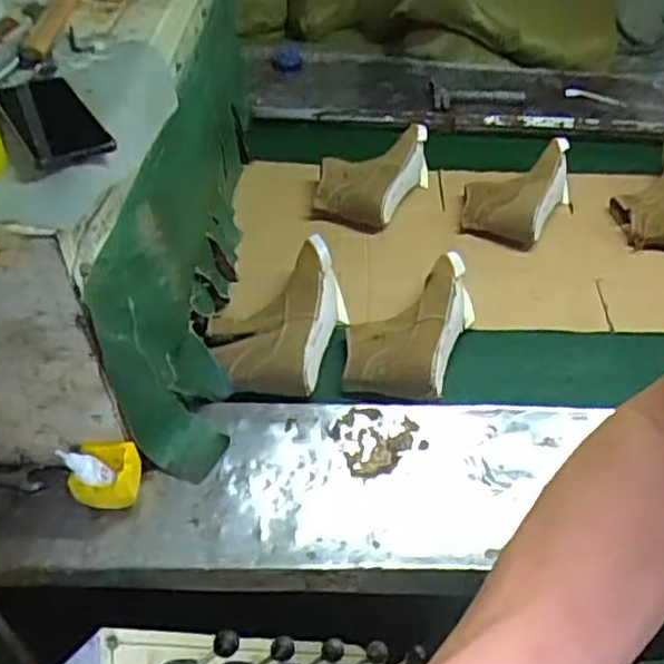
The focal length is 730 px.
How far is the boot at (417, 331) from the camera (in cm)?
107.4
